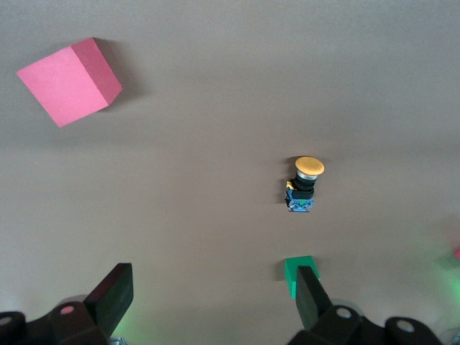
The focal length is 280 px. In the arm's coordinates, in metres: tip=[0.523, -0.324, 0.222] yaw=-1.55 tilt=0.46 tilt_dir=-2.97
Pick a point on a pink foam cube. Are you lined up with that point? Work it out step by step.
Pink foam cube: at (74, 83)
Spot straight below the gripper: (209, 132)
Gap right in the image ≈ -0.123 m
Gap up in the image ≈ 0.082 m
Image right, in the arm's axes = (cos(yaw), sin(yaw)) = (cos(-1.55), sin(-1.55)) = (0.021, -1.000)
Image up, in the arm's axes = (-sin(yaw), cos(yaw)) = (1.000, 0.021)
Move = gap right * image right + gap up * image up = -0.123 * (0.021, -1.000) + 0.082 * (1.000, 0.021) = (0.079, 0.125) m
Goal = tip + move = (0.523, -0.324) + (0.079, 0.125) = (0.602, -0.199) m
Length of the move = sqrt(0.079^2 + 0.125^2) = 0.148 m
Lined up (within 0.02 m)? 0.148 >= 0.02, so no
